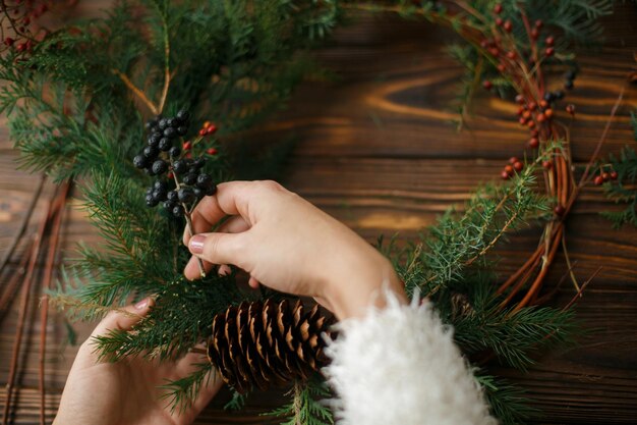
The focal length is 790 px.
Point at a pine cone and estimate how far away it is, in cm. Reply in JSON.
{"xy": [267, 343], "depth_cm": 54.3}
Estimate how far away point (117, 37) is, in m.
0.675
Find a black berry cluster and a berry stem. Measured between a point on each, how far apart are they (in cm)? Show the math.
Black berry cluster: at (173, 165), depth ≈ 56.0 cm
Berry stem: at (189, 225), depth ≈ 57.0 cm
Offset across the image ≈ 4.4 cm
Depth offset = 57.0 - 56.0 = 1.0 cm
Distance = sqrt(offset across the image^2 + depth offset^2) = sqrt(4.4^2 + 1.0^2) = 4.5 cm
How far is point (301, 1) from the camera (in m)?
0.719
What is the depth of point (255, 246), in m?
0.532
